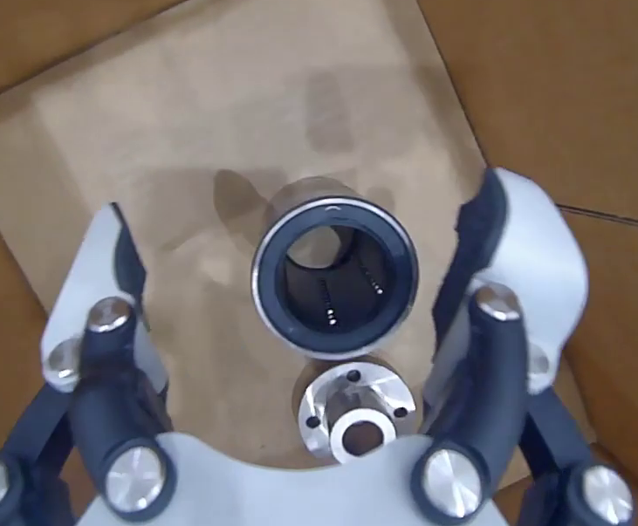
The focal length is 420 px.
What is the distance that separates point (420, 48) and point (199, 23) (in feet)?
0.311

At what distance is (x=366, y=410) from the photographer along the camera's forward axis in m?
0.189

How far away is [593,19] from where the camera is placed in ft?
0.316

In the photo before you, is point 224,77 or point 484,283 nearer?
point 484,283

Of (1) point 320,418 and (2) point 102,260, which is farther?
(1) point 320,418

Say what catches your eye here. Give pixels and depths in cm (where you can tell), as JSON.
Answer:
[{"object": "steel linear bearing", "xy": [333, 283]}, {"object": "small flanged metal hub", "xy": [359, 416], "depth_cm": 18.9}]

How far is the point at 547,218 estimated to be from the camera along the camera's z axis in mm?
86

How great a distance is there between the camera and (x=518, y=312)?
7.6 centimetres

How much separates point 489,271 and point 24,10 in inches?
6.09

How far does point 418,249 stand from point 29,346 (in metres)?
0.174

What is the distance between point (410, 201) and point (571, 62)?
89 millimetres

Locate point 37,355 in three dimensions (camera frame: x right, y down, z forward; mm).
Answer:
(-122, 40, 180)

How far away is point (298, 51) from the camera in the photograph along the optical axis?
0.166m

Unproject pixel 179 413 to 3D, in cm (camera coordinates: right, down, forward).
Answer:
(-6.9, 7.3, 21.1)

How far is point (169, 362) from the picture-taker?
20.4 centimetres

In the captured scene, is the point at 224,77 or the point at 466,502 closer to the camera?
the point at 466,502

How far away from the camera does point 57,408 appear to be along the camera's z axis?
0.275 feet

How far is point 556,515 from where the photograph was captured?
0.232 ft
